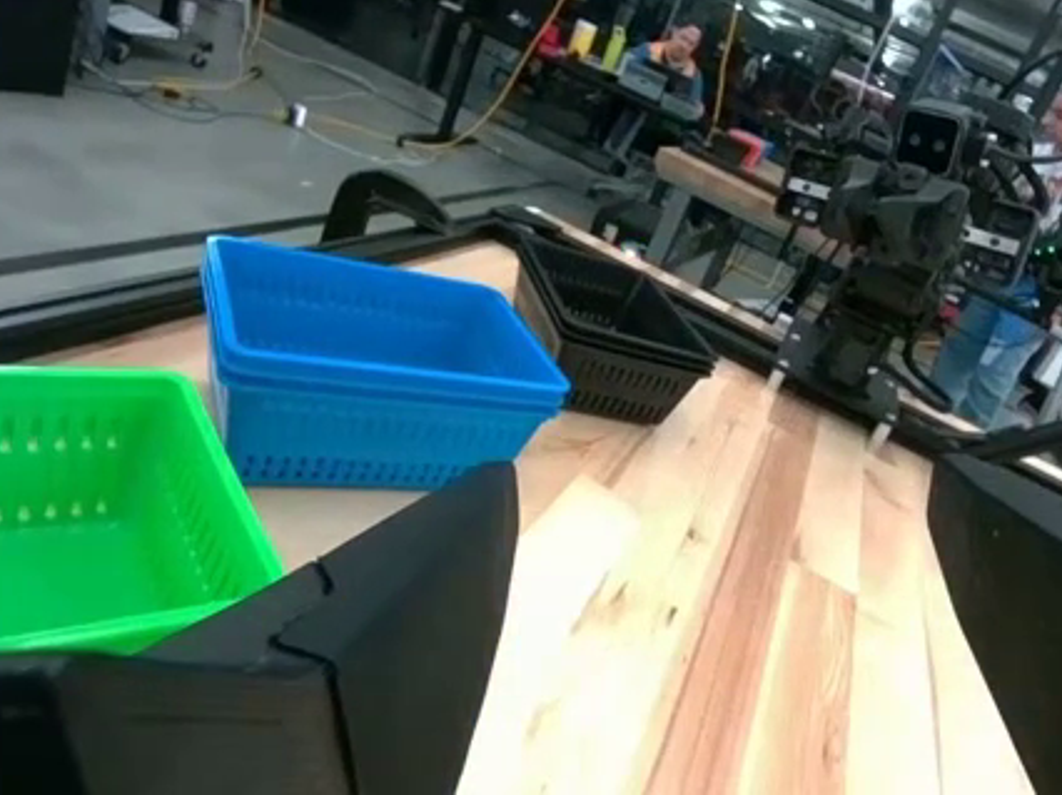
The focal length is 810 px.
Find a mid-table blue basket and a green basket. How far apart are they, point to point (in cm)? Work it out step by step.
Mid-table blue basket: pixel (387, 380), depth ≈ 33.7 cm
Green basket: pixel (56, 532), depth ≈ 28.7 cm
Gap across the image ≈ 11.7 cm
Depth gap = 33.7 - 28.7 = 5.0 cm
Distance = sqrt(gap across the image^2 + depth gap^2) = sqrt(11.7^2 + 5.0^2) = 12.7 cm
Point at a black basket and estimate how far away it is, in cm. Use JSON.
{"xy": [631, 355], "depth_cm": 51.6}
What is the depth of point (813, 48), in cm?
459.3
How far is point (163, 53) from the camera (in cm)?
411.7
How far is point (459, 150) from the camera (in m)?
5.010
